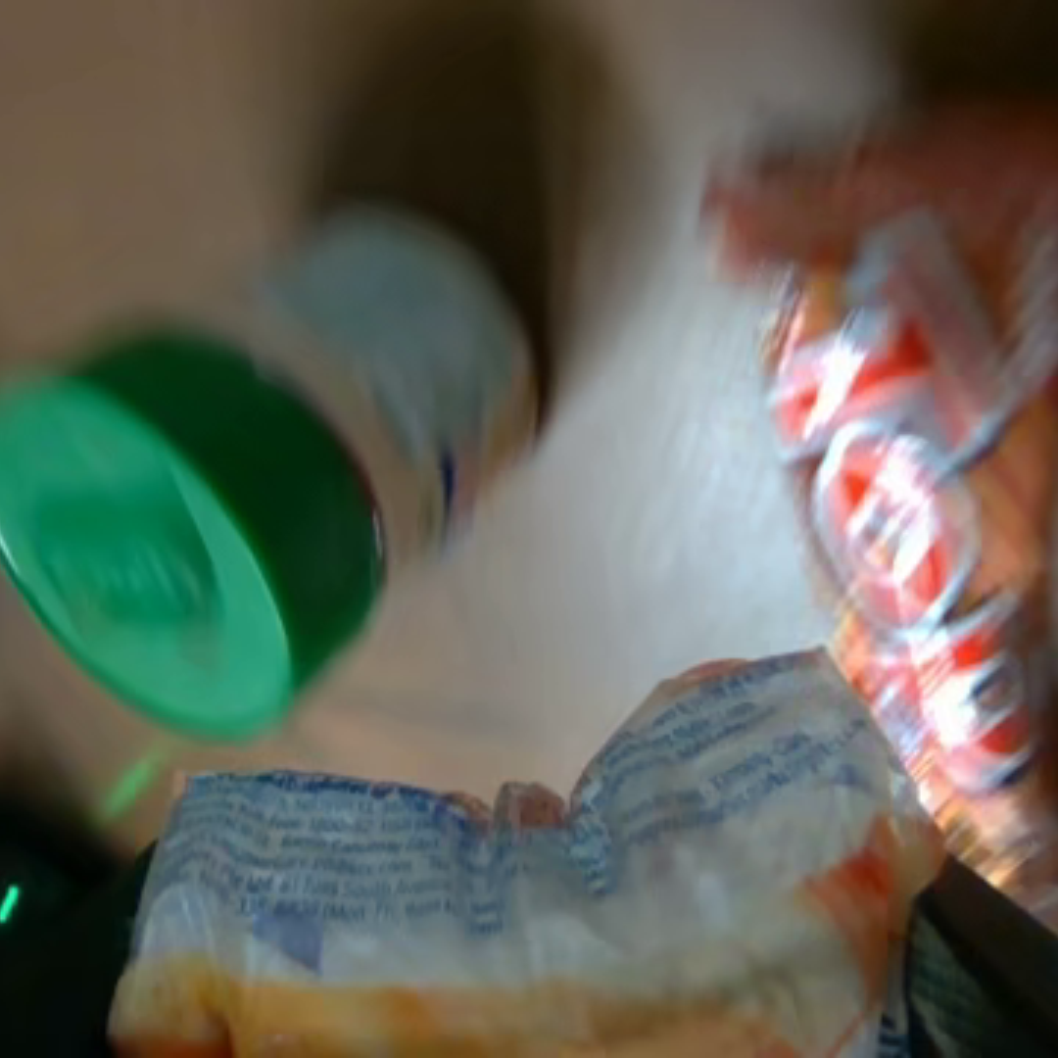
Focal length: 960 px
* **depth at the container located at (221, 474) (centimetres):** 12.8
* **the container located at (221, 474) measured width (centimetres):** 5.2
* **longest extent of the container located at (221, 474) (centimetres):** 9.9
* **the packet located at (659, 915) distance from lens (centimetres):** 6.9
